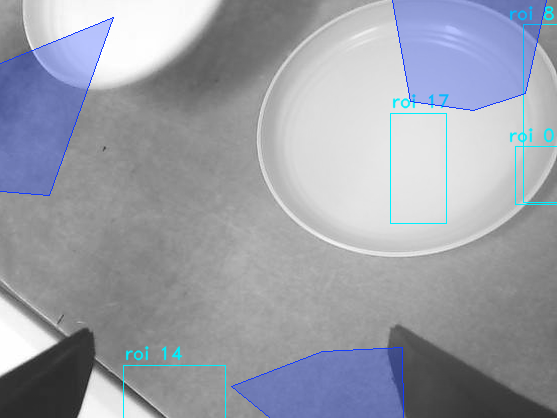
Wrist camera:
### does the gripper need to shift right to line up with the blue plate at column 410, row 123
Yes.

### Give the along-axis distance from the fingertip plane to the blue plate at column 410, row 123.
That'd be 24.0 cm.

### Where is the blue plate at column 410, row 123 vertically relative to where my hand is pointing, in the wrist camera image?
Looks like 2.4 cm up.

